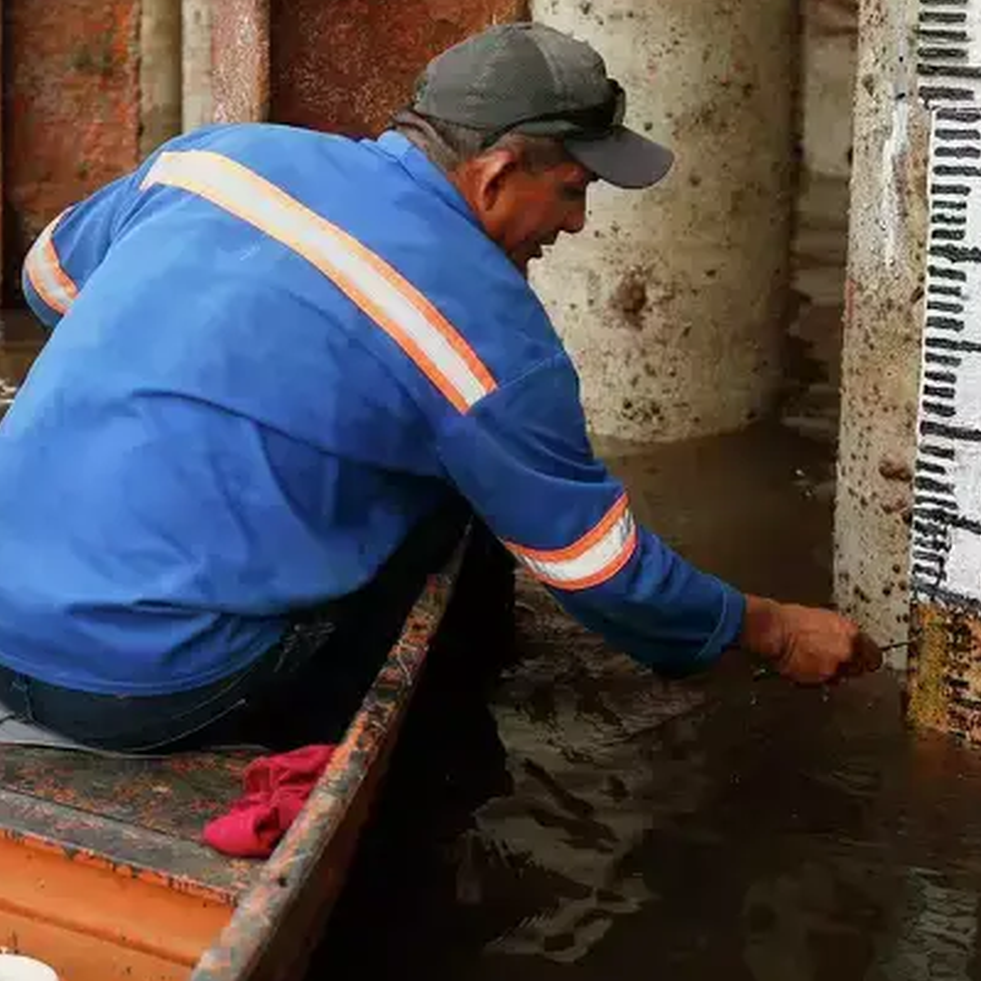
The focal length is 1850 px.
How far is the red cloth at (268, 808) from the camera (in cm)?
276.4
